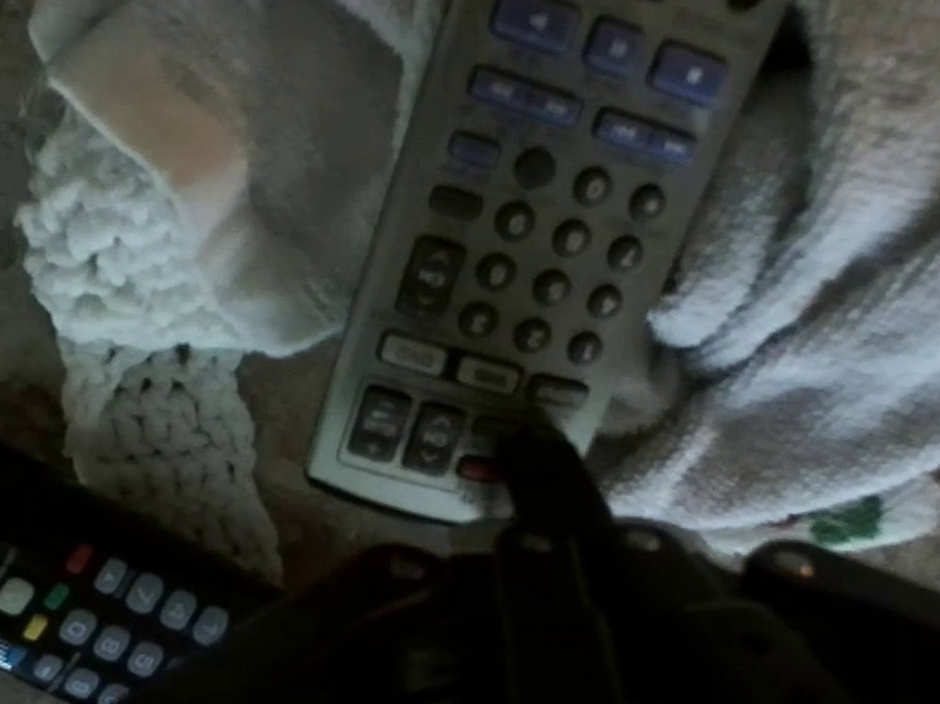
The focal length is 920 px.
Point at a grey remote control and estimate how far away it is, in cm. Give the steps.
Location: (613, 20)
Opposite edges: (402, 150), (682, 242)
Size in the image = √((682 - 402)² + (242 - 150)²) = 295 px
Physical size ≈ 4.8 cm
Distance = focal length × physical size / size in the image = 920 × 4.8 / 295 = 15.0 cm
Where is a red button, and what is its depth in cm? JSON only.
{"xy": [478, 469], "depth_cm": 16.3}
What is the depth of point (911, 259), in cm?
15.0
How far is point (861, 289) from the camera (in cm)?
15.6
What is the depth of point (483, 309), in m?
0.153
